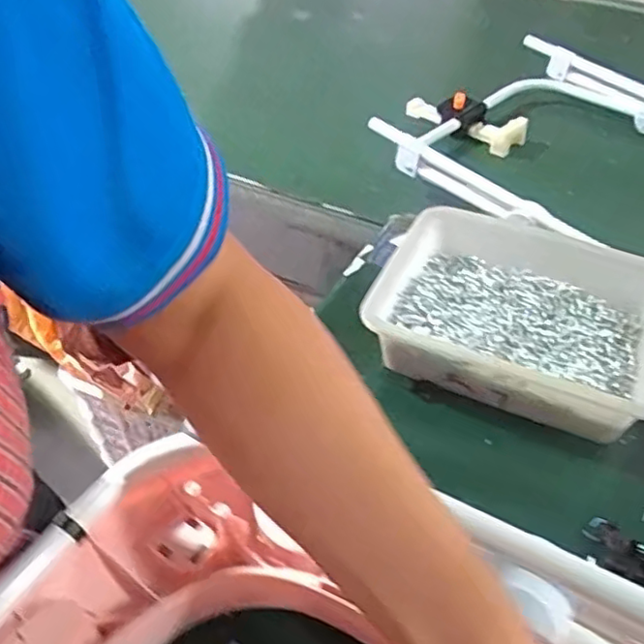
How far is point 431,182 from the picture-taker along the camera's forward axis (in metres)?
0.849

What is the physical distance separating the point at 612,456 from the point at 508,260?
0.203 m

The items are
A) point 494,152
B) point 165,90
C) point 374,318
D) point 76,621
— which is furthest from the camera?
point 494,152

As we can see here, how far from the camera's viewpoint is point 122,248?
0.747 ft

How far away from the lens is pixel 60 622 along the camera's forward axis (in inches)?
13.98

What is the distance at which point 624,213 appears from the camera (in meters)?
1.172

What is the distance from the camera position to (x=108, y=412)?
125.4cm

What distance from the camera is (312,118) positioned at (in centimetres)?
119.3

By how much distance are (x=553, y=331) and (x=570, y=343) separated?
0.018 metres

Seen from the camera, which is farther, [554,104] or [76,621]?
[554,104]

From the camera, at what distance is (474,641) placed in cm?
20.9

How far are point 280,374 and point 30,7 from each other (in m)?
0.156

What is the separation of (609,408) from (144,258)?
35.0cm

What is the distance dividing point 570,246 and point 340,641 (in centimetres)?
39.3

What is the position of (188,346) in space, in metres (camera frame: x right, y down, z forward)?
(-0.061, 0.011, 0.289)

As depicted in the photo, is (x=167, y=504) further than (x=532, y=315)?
No

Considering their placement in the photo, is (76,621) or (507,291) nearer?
(76,621)

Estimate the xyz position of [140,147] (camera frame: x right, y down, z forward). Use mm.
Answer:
(-62, -59, 220)

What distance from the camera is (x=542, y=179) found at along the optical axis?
92.8cm

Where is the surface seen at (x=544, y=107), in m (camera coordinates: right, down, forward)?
(0.377, -0.362, 1.069)

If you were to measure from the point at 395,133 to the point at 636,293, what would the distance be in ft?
1.384

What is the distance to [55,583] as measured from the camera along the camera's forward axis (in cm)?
39.1

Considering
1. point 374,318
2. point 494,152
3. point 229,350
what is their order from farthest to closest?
point 494,152 → point 374,318 → point 229,350
